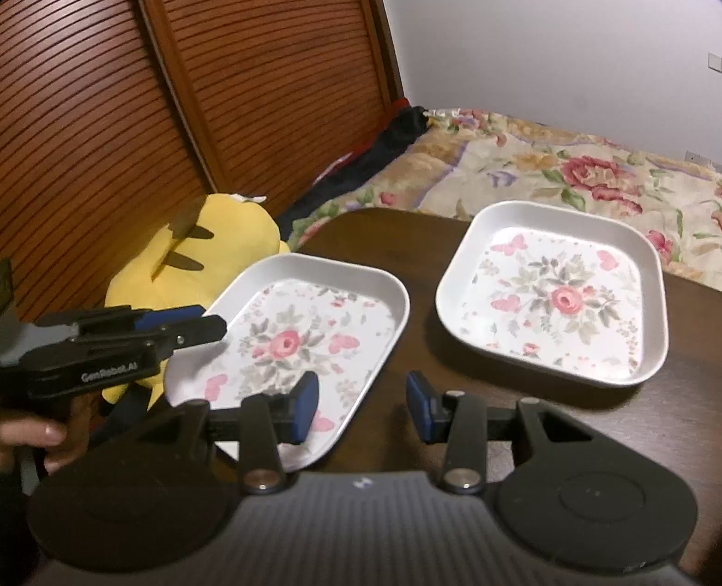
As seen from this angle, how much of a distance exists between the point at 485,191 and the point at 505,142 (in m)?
0.337

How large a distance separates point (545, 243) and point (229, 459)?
10.45 inches

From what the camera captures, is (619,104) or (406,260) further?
(619,104)

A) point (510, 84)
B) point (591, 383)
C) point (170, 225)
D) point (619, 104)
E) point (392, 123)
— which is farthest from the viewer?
point (510, 84)

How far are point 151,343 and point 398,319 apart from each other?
15.3cm

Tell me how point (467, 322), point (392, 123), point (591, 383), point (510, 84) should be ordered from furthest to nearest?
1. point (510, 84)
2. point (392, 123)
3. point (467, 322)
4. point (591, 383)

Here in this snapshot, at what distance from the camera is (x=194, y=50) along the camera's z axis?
51.4cm

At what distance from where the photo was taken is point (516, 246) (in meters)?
0.244

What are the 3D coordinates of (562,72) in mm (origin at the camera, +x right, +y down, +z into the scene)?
(1024, -1133, 1244)

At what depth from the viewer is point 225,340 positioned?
25.0cm

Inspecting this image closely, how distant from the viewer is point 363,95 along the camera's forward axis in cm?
98.2

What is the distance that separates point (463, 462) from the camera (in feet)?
0.201

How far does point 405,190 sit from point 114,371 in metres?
0.781

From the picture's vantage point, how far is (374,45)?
92.7 cm

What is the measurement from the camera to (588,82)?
1.185m

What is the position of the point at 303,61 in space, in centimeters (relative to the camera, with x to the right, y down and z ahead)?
(-15.3, -62.0, 75.3)

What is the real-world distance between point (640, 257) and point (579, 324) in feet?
0.294

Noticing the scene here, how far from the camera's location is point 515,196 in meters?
0.762

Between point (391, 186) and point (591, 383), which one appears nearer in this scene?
point (591, 383)

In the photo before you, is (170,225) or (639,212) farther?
(639,212)

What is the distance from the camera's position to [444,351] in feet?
0.661

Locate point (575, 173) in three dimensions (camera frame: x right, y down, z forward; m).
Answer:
(0.613, -0.347, 0.796)

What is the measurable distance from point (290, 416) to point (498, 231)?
0.228 meters
